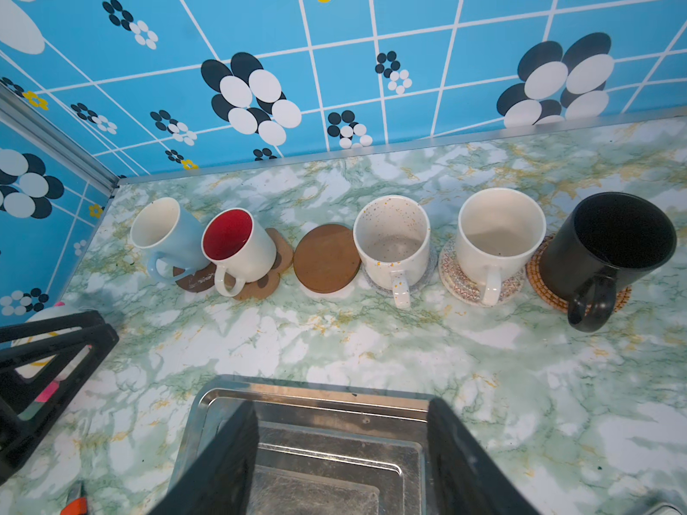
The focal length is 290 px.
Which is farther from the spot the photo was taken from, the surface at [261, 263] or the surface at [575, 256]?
the surface at [261, 263]
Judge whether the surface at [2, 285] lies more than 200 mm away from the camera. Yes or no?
yes
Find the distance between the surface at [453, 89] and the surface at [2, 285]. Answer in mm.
~886 mm
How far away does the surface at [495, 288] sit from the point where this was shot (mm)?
~294 mm
